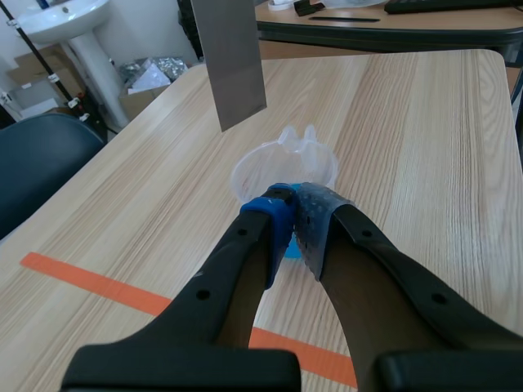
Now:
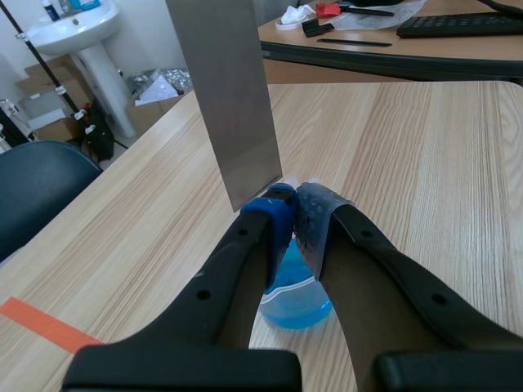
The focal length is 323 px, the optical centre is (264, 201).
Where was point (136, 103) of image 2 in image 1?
[129, 91]
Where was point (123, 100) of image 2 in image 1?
[116, 89]
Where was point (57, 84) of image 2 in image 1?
[50, 72]
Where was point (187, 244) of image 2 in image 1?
[193, 199]
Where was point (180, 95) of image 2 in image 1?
[172, 82]
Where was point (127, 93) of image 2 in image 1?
[120, 82]
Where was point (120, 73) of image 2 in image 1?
[112, 62]
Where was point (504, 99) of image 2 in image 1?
[483, 64]
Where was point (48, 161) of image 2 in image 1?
[55, 133]
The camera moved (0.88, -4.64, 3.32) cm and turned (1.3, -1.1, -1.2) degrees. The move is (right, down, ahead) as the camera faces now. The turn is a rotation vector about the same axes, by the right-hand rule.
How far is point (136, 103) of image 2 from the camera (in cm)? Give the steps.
Same point in image 1: (129, 91)
Lens distortion: small
With the camera's turn undone = (129, 91) rotated by (-1.3, 1.1, 1.2) degrees = (139, 97)
Parallax in y = 97 - 103 = -6 px, too small to triangulate
Estimated depth: about 213.2 cm
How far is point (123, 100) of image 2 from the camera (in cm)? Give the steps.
Same point in image 1: (116, 89)
Lens distortion: small
With the camera's turn undone = (116, 89) rotated by (-1.3, 1.1, 1.2) degrees = (127, 95)
Parallax in y = 95 - 100 = -5 px, too small to triangulate
Estimated depth: about 223.7 cm
